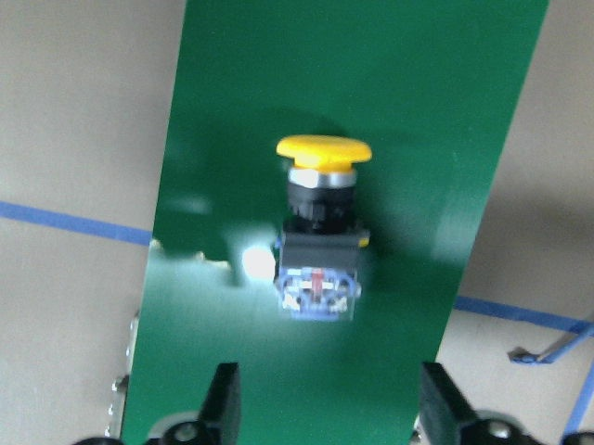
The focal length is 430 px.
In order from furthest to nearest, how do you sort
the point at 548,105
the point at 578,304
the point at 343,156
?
the point at 578,304
the point at 548,105
the point at 343,156

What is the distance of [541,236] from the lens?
0.916 feet

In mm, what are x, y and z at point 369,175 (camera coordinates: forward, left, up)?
(193, -31, 21)

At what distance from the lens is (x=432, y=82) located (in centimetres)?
18.5

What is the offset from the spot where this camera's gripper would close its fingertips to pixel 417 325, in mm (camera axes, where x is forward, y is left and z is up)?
(52, -46, 7)

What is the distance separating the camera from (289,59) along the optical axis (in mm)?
181

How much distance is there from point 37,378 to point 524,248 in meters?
0.34

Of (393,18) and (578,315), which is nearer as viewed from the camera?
(393,18)

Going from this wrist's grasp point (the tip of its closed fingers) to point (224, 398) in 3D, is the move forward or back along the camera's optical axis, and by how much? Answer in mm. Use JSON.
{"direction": "back", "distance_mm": 34}

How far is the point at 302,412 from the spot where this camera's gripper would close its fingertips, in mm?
73

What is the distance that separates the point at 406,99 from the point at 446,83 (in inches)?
0.72

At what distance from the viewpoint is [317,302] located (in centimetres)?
19.1

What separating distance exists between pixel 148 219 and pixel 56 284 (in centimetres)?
7.5

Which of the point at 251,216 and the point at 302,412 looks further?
the point at 302,412

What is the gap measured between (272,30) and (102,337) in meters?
0.23

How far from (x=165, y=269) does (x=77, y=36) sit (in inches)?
5.88

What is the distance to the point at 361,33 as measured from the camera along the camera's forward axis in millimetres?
180

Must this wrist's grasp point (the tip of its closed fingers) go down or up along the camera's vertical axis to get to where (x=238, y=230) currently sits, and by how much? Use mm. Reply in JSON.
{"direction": "up", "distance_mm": 55}

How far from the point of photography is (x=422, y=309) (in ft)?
0.69

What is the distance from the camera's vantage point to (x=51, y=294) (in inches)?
10.90

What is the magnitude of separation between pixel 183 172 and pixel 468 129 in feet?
0.42

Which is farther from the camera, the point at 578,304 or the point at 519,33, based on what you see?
the point at 578,304

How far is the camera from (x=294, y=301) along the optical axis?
192mm

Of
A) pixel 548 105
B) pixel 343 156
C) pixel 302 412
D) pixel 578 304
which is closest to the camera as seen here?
pixel 343 156

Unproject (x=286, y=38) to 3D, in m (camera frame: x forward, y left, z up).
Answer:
(0.179, 0.006, 0.077)

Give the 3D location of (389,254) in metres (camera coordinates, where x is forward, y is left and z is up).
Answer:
(0.202, -0.042, -0.015)

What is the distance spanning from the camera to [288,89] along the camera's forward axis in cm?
18.3
